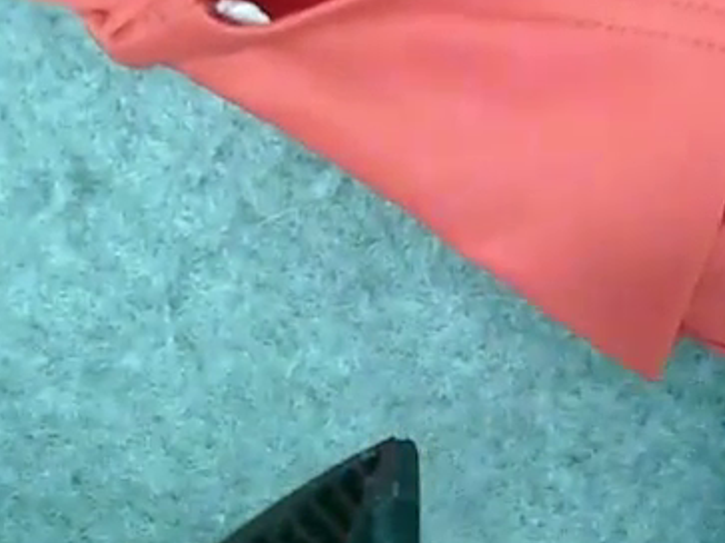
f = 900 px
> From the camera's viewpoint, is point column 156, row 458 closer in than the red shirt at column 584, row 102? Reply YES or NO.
NO
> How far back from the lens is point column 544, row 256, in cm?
Depth: 18.7 centimetres.
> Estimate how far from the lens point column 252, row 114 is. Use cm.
About 18.7 centimetres.
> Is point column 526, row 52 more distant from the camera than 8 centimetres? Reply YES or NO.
YES
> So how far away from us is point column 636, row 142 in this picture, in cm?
Around 17.8 centimetres.
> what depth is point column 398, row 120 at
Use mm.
184 millimetres or so.
